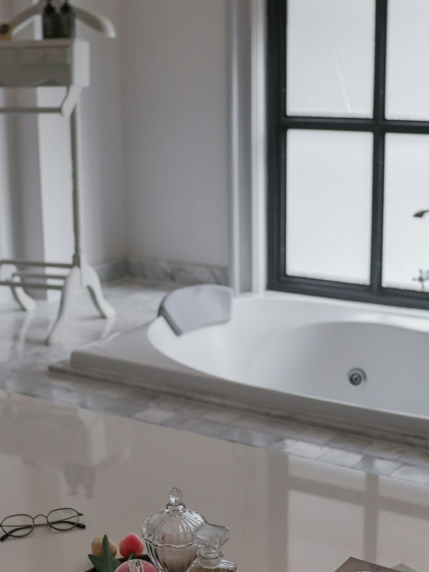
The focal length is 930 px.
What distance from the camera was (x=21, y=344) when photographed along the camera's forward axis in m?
3.76

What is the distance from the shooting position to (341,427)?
274cm

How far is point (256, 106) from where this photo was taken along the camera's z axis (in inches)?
173

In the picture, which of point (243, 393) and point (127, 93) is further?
point (127, 93)

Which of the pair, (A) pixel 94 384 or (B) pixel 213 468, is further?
(A) pixel 94 384

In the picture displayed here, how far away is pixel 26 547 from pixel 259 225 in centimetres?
334

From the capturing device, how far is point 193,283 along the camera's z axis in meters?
4.76

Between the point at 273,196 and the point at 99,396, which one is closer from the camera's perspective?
the point at 99,396

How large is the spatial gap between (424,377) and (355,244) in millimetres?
981

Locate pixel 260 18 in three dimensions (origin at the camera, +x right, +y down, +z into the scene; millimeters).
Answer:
(212, -1223, 4319)

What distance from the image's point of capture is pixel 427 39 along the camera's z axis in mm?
4044

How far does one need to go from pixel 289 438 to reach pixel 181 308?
1.09m

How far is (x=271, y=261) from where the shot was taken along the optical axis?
4569mm

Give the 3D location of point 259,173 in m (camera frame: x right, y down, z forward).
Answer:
(0.22, -0.53, 4.46)

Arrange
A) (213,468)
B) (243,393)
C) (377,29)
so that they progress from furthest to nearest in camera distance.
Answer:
1. (377,29)
2. (243,393)
3. (213,468)

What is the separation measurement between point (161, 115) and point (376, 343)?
1.73m

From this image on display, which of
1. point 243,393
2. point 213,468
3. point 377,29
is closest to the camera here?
point 213,468

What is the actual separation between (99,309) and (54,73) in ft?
3.37

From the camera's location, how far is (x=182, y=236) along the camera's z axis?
475 cm

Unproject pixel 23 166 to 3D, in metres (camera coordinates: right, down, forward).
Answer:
(-0.91, -0.57, 4.47)

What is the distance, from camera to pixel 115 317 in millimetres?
4161

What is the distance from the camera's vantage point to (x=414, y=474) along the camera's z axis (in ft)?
8.02

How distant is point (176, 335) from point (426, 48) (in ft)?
5.51
